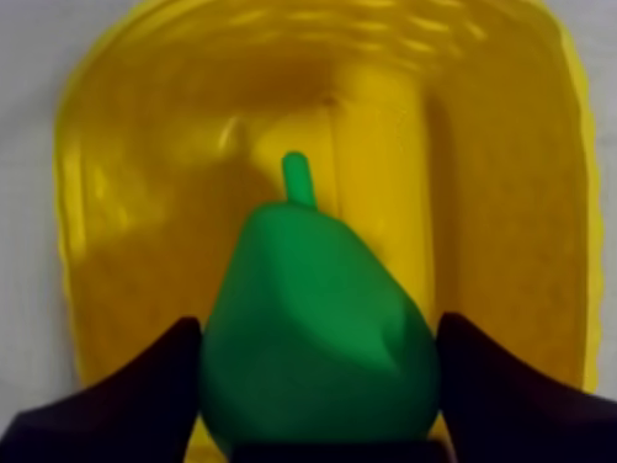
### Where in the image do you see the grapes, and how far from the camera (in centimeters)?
Not found

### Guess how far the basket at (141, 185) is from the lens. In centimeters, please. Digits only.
21.2

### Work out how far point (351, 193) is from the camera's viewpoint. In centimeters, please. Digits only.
25.7

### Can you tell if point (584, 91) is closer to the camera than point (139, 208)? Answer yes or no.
Yes

